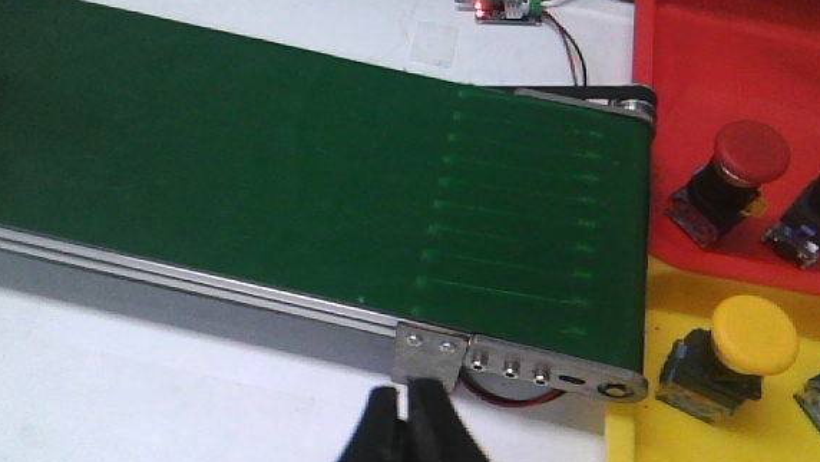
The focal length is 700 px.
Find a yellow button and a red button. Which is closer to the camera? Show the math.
Yellow button: pixel (756, 342), depth ≈ 31.0 cm
Red button: pixel (750, 148), depth ≈ 36.3 cm
Comparison: 31.0 < 36.3
Answer: yellow button
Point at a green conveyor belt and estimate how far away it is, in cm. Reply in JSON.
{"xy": [399, 194], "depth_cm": 34.9}
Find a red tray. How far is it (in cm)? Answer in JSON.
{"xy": [737, 40], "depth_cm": 51.3}
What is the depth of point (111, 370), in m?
0.366
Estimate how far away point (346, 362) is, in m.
0.377
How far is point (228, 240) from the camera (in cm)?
32.9
